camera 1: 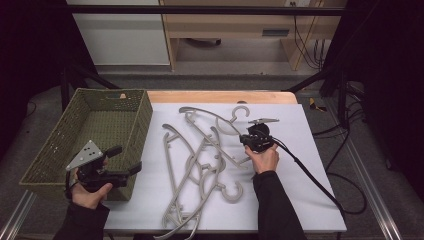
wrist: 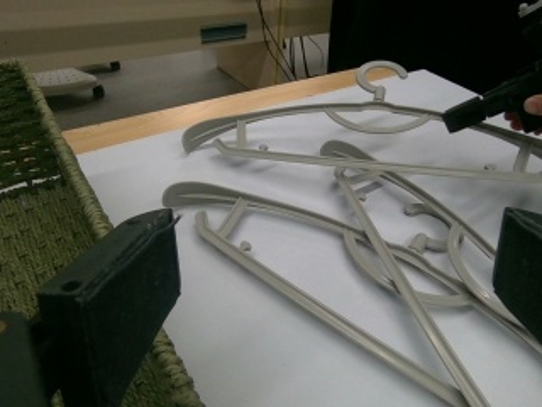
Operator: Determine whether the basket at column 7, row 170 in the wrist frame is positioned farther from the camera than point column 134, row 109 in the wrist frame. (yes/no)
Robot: No
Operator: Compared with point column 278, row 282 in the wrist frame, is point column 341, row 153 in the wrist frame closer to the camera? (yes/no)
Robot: No
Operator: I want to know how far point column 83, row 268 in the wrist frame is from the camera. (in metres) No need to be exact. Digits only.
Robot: 0.07
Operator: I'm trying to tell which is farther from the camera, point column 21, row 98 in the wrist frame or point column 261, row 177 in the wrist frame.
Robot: point column 261, row 177 in the wrist frame
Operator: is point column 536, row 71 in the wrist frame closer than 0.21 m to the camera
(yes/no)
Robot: No
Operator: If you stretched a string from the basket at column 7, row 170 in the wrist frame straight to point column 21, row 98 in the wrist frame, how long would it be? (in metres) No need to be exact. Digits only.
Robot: 0.07
